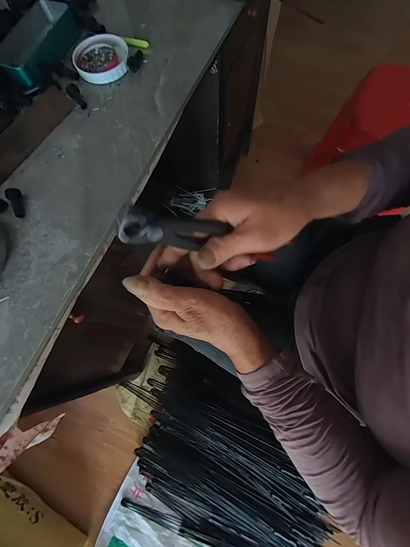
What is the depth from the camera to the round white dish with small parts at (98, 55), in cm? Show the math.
Edges: (71, 59), (127, 59)
Actual span across the line of sight ≈ 9.0 cm
Span in the image = 127 - 71 = 56 px
Focal length ≈ 240 px
Distance = focal length * actual span / span in the image = 240 * 9.0 / 56 = 38.6 cm
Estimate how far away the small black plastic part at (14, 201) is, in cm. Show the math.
Edges: (8, 188), (23, 218)
Actual span across the line of sight ≈ 4.5 cm
Span in the image = sqrt((23 - 8)^2 + (218 - 188)^2) = 34 px
Distance = focal length * actual span / span in the image = 240 * 4.5 / 34 = 31.8 cm
